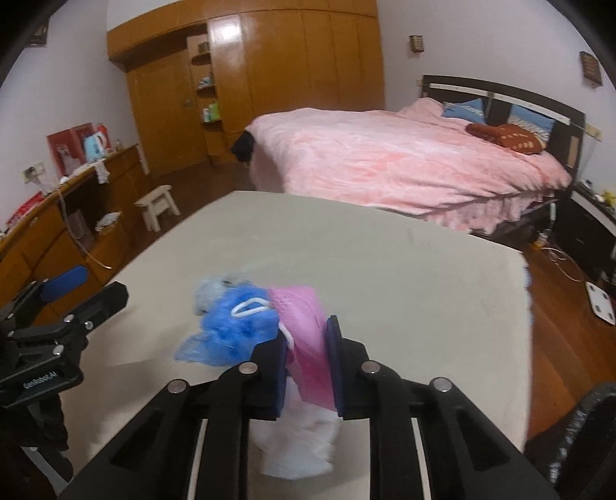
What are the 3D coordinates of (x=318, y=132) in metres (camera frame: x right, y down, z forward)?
(0.031, -0.406, 0.661)

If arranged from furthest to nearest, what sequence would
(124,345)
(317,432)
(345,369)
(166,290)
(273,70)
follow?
(273,70), (166,290), (124,345), (317,432), (345,369)

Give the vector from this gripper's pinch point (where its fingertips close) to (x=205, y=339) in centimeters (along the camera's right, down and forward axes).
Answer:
(-8.5, 2.6, 4.2)

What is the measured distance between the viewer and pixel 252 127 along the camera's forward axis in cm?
142.2

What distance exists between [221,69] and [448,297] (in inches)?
123.89

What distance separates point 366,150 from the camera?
57.8cm

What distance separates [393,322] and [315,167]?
442 mm

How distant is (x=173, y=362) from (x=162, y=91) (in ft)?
12.299

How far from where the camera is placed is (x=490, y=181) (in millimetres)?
601

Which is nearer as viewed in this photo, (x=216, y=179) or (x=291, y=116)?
(x=291, y=116)

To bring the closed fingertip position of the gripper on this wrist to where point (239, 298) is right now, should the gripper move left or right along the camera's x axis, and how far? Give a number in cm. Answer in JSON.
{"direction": "left", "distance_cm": 5.4}

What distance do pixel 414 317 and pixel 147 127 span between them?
12.695 feet

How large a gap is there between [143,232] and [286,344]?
1.910 meters

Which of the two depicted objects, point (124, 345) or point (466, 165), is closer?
point (124, 345)

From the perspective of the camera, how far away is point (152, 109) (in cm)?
229.0

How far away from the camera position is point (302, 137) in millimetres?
641

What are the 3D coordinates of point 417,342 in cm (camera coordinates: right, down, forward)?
(9.8, 7.1, 18.7)

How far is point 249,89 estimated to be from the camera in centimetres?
225.3

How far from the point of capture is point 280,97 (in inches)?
96.15

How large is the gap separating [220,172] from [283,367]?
111.54 inches

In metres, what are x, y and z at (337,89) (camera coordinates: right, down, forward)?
(0.394, -2.344, 2.570)

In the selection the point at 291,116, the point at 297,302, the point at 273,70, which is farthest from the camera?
the point at 273,70

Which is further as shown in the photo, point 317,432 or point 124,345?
point 124,345

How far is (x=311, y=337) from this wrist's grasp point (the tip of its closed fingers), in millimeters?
24

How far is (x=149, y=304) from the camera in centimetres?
25.2

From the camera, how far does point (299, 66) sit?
2231mm

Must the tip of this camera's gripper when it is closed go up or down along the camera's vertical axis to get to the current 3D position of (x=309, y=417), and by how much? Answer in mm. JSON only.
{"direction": "down", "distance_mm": 76}
